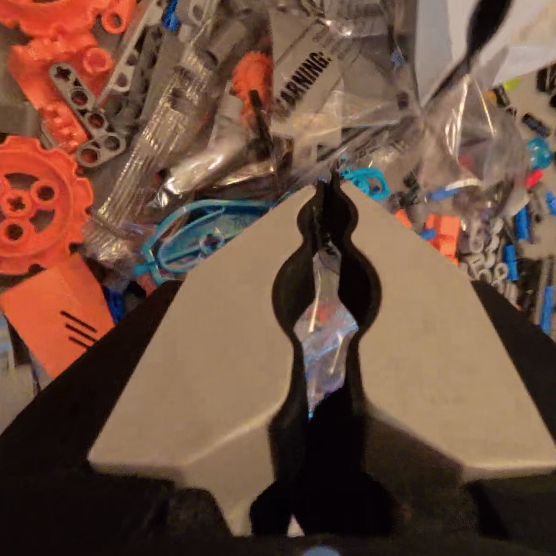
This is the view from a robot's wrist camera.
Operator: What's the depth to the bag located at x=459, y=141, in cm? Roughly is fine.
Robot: The bag located at x=459, y=141 sits about 18 cm away.
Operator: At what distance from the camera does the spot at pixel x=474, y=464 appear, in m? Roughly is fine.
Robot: About 0.06 m.
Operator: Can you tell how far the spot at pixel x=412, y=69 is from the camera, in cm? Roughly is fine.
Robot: The spot at pixel x=412, y=69 sits about 16 cm away.
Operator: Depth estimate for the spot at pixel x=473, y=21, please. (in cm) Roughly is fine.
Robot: The depth is 15 cm.
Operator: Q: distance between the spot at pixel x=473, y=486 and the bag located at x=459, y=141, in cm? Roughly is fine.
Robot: About 15 cm, straight-line.
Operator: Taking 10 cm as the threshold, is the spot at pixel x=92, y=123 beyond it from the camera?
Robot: Yes
